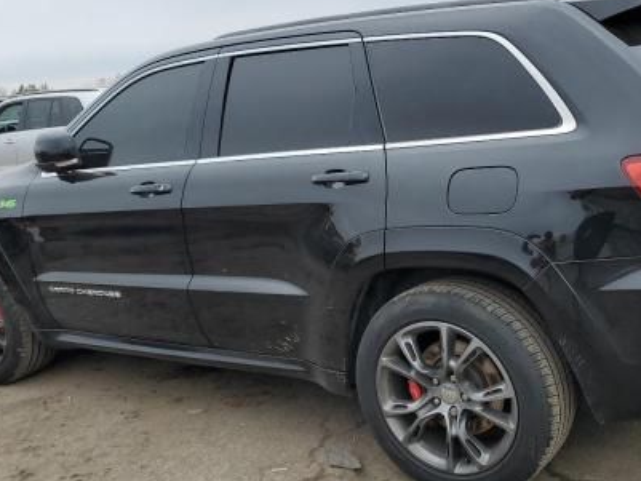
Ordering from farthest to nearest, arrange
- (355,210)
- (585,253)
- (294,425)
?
(294,425), (355,210), (585,253)

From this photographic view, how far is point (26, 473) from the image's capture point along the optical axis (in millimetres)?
3524

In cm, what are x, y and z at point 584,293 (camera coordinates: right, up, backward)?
(84, -17, -253)

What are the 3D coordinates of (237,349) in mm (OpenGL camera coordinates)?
(-361, -476, -3555)

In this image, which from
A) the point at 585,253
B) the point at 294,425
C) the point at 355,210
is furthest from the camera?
the point at 294,425

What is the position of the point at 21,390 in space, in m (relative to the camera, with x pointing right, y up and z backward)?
(-1.65, -0.83, -4.57)

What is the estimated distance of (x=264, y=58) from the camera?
3510 mm

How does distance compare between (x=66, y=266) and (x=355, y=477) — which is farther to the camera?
(x=66, y=266)

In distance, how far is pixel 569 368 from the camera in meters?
2.73

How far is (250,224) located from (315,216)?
0.35 meters

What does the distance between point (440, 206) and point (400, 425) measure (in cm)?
86

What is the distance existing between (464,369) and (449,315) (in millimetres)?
220

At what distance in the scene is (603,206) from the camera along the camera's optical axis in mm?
2476

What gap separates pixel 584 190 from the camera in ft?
8.22

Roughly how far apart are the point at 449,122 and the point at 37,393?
2860 mm

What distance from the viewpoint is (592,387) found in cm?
261

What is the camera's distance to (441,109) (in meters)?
2.91

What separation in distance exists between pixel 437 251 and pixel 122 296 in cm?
177

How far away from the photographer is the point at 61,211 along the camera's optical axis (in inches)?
161

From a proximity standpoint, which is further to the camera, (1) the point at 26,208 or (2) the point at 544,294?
(1) the point at 26,208

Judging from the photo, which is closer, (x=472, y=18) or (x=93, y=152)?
(x=472, y=18)

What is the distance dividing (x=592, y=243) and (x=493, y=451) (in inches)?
33.2

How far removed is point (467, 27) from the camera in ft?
9.57
